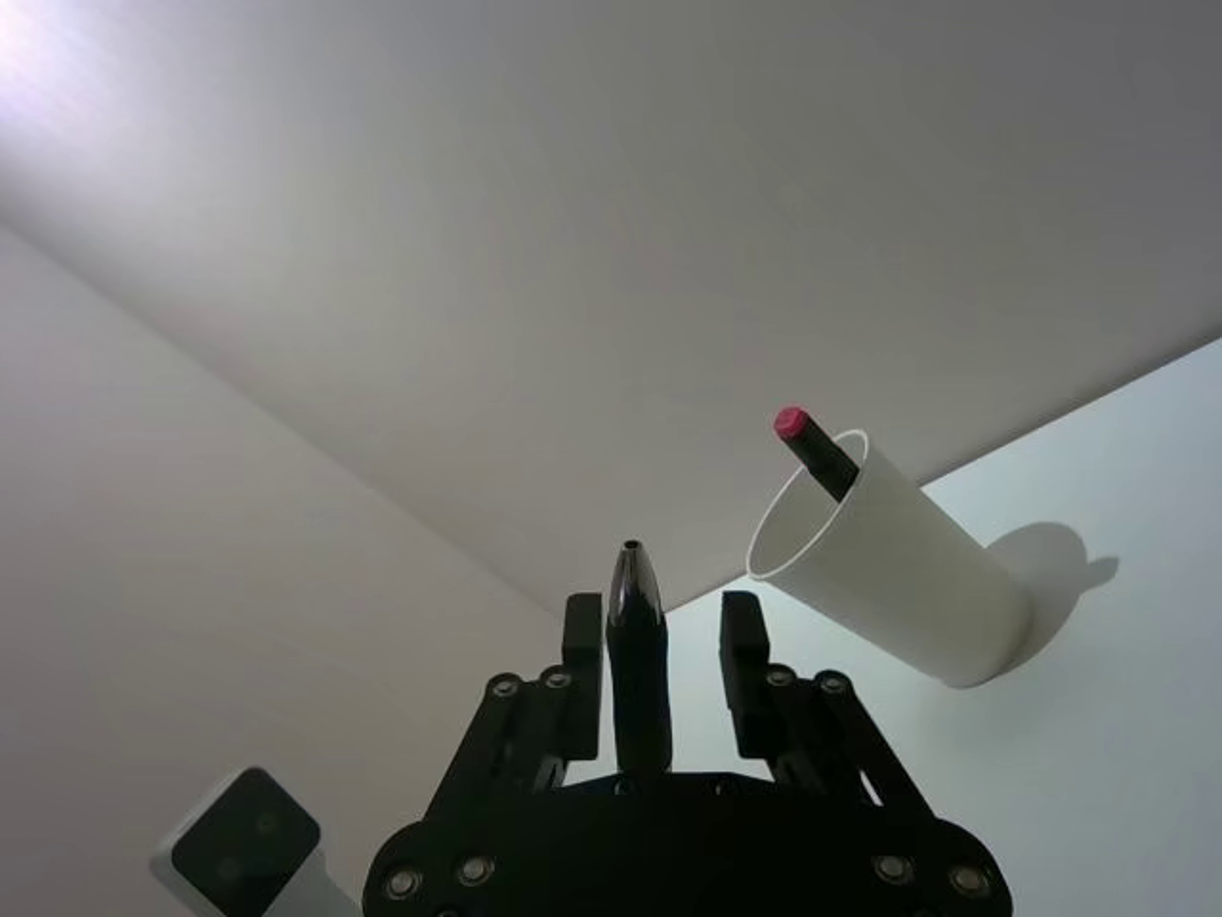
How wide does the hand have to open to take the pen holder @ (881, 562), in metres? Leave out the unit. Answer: 0.067
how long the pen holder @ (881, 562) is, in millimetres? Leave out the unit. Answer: 130
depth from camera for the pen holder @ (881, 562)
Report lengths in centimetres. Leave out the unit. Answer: 32.2
